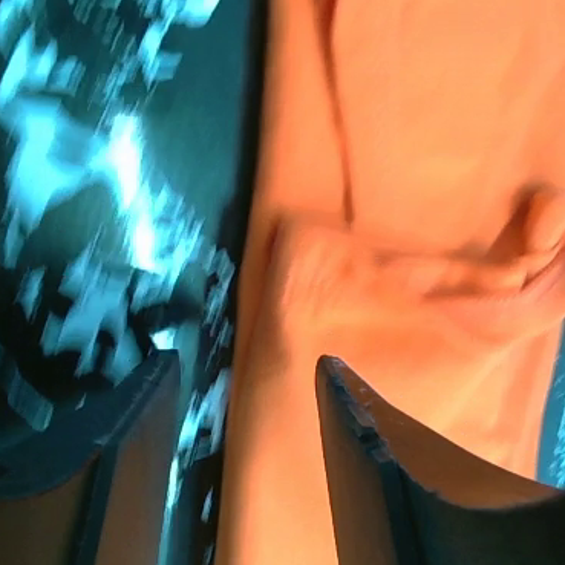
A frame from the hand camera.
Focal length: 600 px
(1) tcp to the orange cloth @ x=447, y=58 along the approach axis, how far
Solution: 3.6 inches
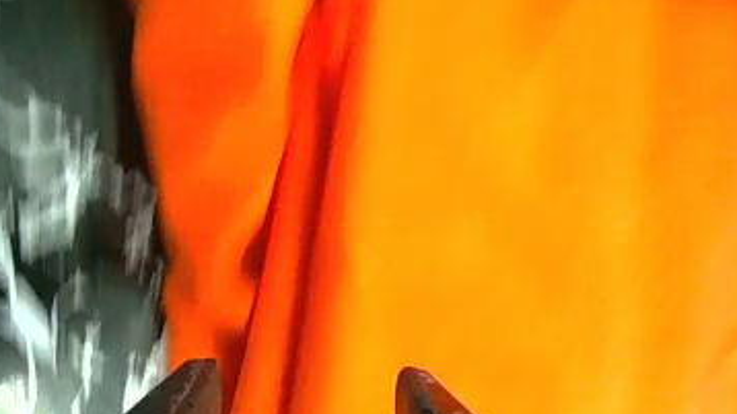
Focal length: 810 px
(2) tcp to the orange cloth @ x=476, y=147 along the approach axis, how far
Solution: 3.1 inches
